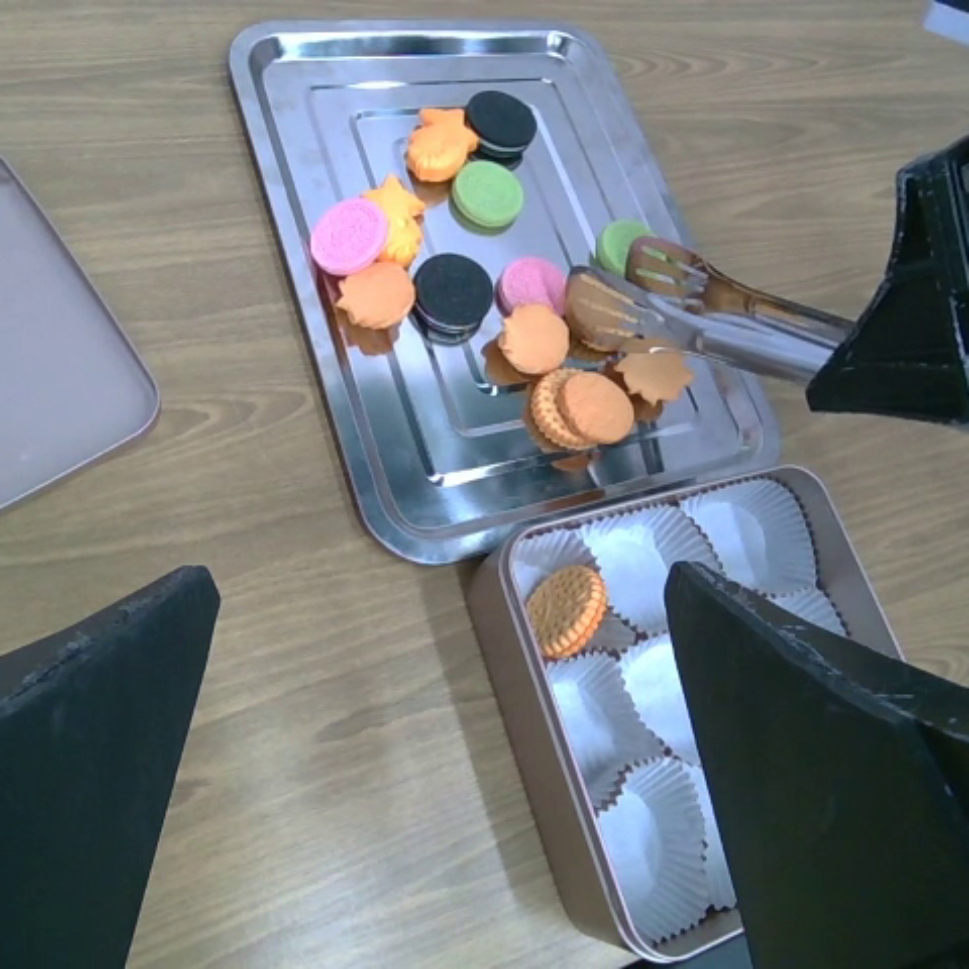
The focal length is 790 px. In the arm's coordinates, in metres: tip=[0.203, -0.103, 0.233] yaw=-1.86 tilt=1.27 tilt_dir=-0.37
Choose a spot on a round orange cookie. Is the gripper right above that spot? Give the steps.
Round orange cookie: at (568, 604)
Spot straight below the gripper: (318, 713)
Gap right in the picture ~ 0.110 m
Gap up in the picture ~ 0.047 m
Picture right, in the arm's axes = (cos(yaw), sin(yaw)) = (cos(-1.86), sin(-1.86)) = (-0.285, -0.958)
Picture up, in the arm's axes = (-sin(yaw), cos(yaw)) = (0.958, -0.285)
Move = gap right * picture right + gap up * picture up = 0.110 * (-0.285, -0.958) + 0.047 * (0.958, -0.285) = (0.014, -0.119) m
New position = tip + move = (0.203, -0.103) + (0.014, -0.119) = (0.217, -0.222) m
Distance to move = sqrt(0.014**2 + (-0.119)**2) = 0.120 m
Lined up (within 0.02 m)? 0.120 >= 0.02, so no
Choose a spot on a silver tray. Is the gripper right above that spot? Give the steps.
Silver tray: at (447, 469)
Spot straight below the gripper: (318, 713)
Gap right in the picture ~ 0.061 m
Gap up in the picture ~ 0.125 m
Picture right, in the arm's axes = (cos(yaw), sin(yaw)) = (cos(-1.86), sin(-1.86)) = (-0.285, -0.958)
Picture up, in the arm's axes = (-sin(yaw), cos(yaw)) = (0.958, -0.285)
Move = gap right * picture right + gap up * picture up = 0.061 * (-0.285, -0.958) + 0.125 * (0.958, -0.285) = (0.102, -0.094) m
New position = tip + move = (0.203, -0.103) + (0.102, -0.094) = (0.305, -0.197) m
Distance to move = sqrt(0.102**2 + (-0.094)**2) = 0.139 m
Lined up (within 0.02 m)? 0.139 >= 0.02, so no
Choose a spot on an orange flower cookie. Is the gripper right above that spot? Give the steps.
Orange flower cookie: at (374, 301)
Spot straight below the gripper: (318, 713)
Gap right in the picture ~ 0.018 m
Gap up in the picture ~ 0.210 m
Picture right, in the arm's axes = (cos(yaw), sin(yaw)) = (cos(-1.86), sin(-1.86)) = (-0.285, -0.958)
Picture up, in the arm's axes = (-sin(yaw), cos(yaw)) = (0.958, -0.285)
Move = gap right * picture right + gap up * picture up = 0.018 * (-0.285, -0.958) + 0.210 * (0.958, -0.285) = (0.196, -0.077) m
New position = tip + move = (0.203, -0.103) + (0.196, -0.077) = (0.399, -0.180) m
Distance to move = sqrt(0.196**2 + (-0.077)**2) = 0.211 m
Lined up (within 0.02 m)? 0.211 >= 0.02, so no
